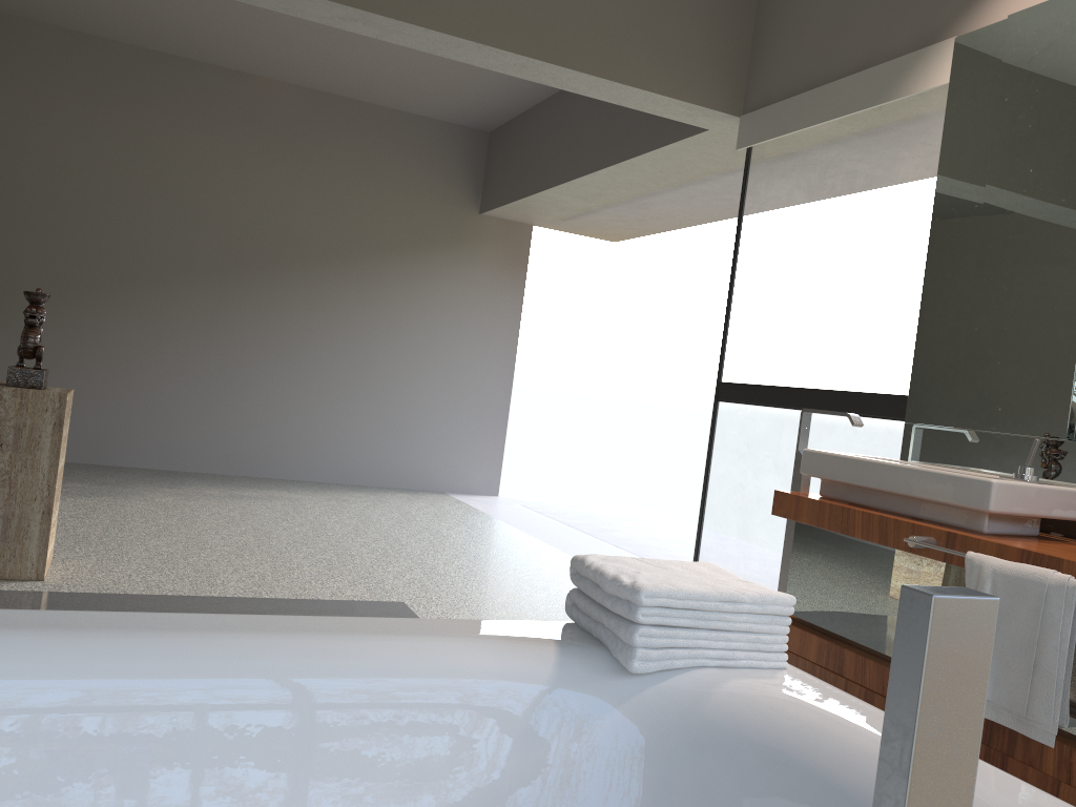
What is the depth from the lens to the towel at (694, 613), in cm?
170.6
